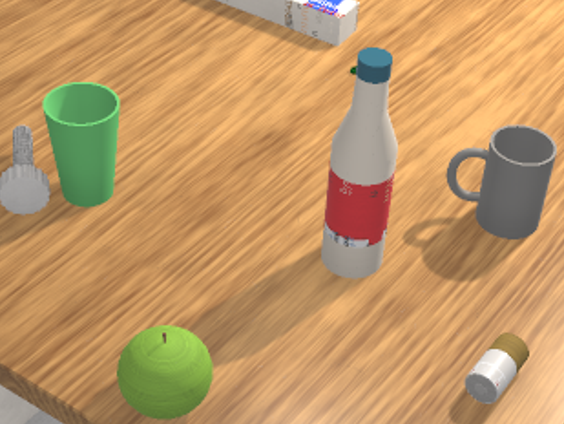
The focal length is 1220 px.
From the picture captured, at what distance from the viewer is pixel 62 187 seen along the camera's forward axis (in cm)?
122.0

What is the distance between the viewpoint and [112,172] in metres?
1.215

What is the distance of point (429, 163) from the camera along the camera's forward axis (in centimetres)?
130.6

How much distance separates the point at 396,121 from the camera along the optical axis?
1.362 meters

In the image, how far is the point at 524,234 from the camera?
3.996ft

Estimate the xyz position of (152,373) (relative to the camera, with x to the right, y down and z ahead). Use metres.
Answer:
(-0.103, 0.129, 0.977)

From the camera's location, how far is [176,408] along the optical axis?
988mm

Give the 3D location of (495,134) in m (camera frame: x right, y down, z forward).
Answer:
(0.211, -0.077, 1.193)

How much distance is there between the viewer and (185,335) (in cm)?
100.4

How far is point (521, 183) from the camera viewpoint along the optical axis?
3.844 feet
